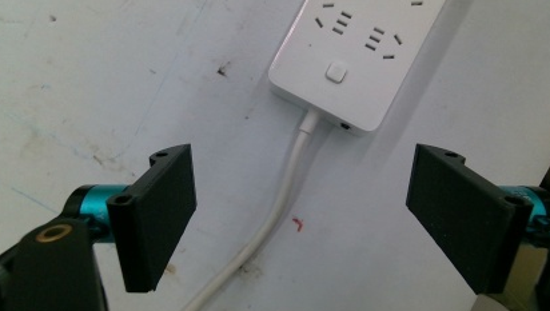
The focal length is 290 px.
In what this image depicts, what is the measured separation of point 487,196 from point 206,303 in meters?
0.22

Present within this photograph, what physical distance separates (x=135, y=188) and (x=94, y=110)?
20.7 cm

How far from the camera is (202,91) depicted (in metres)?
0.24

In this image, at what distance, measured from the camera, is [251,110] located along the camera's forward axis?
23.3 centimetres

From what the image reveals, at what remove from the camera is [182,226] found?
0.324 ft

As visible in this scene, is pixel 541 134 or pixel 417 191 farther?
pixel 541 134

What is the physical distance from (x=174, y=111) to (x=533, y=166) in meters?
0.28

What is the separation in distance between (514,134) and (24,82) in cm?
40.2

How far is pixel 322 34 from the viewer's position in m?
0.20

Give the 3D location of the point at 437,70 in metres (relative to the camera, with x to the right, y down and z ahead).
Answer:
(0.127, -0.067, 0.225)

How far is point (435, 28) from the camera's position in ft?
0.74

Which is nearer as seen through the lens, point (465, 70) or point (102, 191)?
point (102, 191)

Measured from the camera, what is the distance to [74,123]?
24.4 centimetres

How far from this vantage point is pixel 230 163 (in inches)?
9.17

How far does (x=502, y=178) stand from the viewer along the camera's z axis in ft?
0.72

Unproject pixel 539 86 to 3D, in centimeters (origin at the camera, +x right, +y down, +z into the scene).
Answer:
(20.3, -5.3, 21.9)

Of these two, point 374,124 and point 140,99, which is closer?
point 374,124

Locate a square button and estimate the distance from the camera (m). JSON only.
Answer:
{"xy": [337, 72], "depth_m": 0.200}
